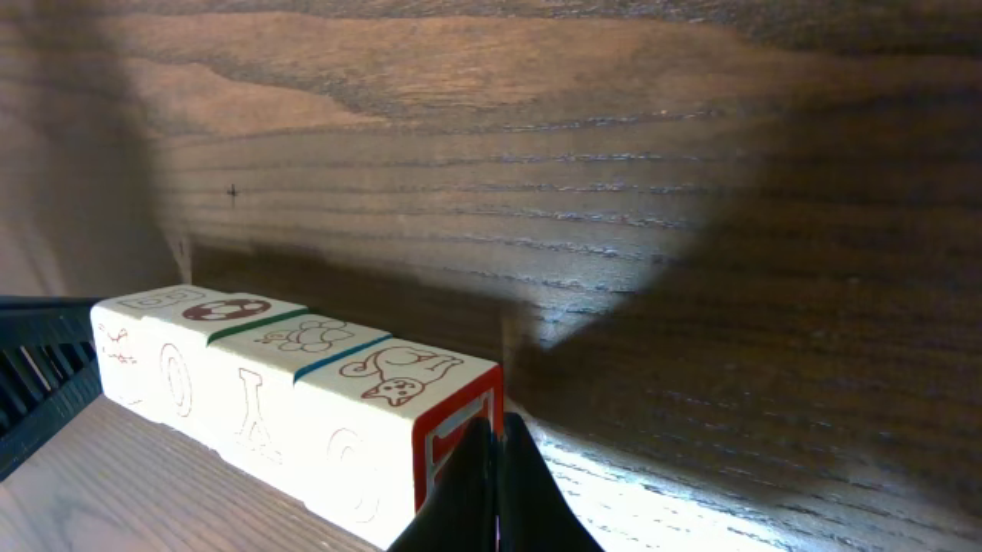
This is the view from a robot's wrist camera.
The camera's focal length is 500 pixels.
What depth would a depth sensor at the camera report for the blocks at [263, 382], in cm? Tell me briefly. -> It's roughly 10.1 cm from the lens.
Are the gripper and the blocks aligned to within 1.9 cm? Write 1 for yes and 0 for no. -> 0
